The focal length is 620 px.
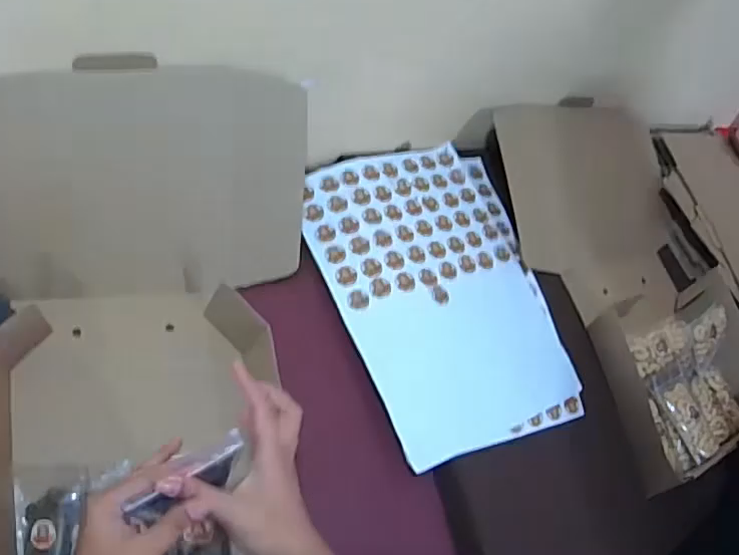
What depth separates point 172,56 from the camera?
0.687 m

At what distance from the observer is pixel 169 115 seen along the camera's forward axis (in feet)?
2.355

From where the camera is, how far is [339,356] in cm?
82.5

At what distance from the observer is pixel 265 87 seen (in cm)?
75.3

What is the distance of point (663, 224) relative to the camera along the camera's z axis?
3.885 feet

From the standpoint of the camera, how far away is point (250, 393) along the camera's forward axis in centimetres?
45.7

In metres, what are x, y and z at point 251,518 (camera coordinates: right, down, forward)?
(-0.077, 0.178, 0.422)

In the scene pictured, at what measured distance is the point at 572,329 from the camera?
959 millimetres

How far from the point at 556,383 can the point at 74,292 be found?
0.700 metres

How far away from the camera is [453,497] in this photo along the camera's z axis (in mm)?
750

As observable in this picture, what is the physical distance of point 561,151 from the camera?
3.490 feet

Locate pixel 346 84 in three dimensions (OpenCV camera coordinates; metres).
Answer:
(-0.030, -0.290, 0.903)

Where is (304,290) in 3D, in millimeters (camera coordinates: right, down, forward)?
(-91, 18, 860)
